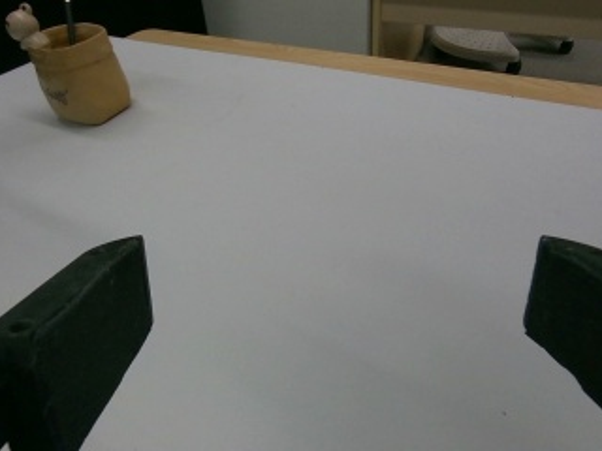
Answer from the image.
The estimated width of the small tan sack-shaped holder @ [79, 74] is 8 centimetres.
